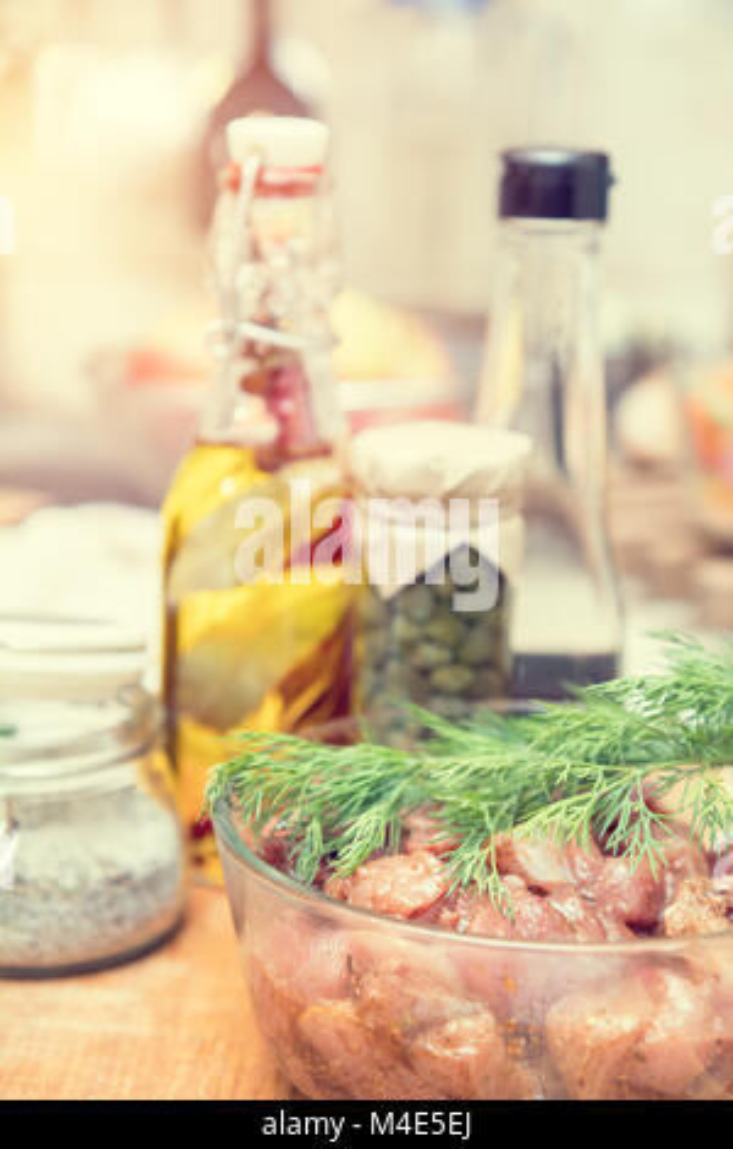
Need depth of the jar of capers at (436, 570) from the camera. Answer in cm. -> ~73.1 centimetres
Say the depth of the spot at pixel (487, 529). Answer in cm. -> ~73.0 centimetres
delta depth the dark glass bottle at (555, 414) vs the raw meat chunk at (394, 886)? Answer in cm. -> ~20.7 centimetres
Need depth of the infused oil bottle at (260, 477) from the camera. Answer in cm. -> ~75.3 centimetres
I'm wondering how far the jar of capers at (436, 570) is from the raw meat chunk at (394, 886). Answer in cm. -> ~14.9 centimetres
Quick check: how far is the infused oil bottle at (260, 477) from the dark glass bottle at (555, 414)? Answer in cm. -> ~12.6 centimetres
